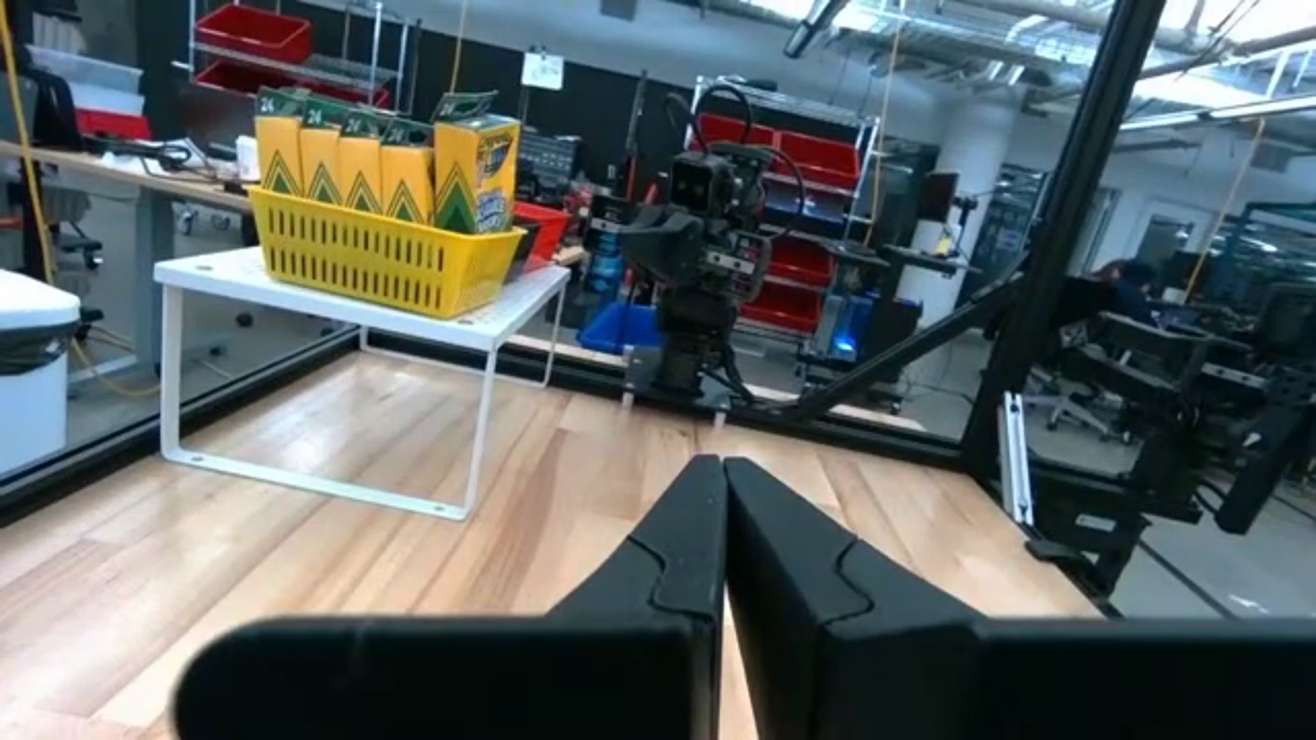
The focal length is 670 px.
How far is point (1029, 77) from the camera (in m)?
3.897
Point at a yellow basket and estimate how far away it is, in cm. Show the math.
Location: (426, 270)
Opposite edges: (372, 300), (385, 219)
Apparent size = √((385 − 372)² + (300 − 219)²) = 82 px
Actual size ≈ 5.4 cm
Depth = focal length × actual size ÷ apparent size = 670 × 5.4 ÷ 82 = 44.1 cm
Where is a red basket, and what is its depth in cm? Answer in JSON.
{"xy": [243, 29], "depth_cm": 377.9}
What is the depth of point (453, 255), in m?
0.413
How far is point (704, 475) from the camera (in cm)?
9.7
